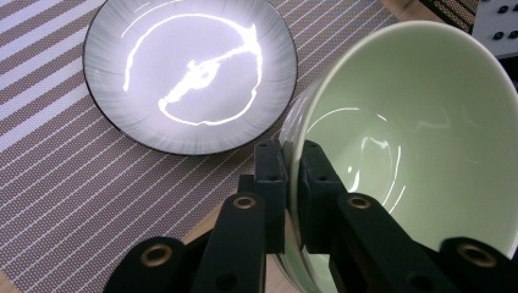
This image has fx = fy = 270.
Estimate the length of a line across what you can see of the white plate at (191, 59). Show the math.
Physical span ≈ 17.4 cm
Edges: (86, 77), (295, 77)
Span in the image = 295 - 86 = 209 px
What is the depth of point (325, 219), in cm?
7.9
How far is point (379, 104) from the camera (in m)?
0.178
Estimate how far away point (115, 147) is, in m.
0.230
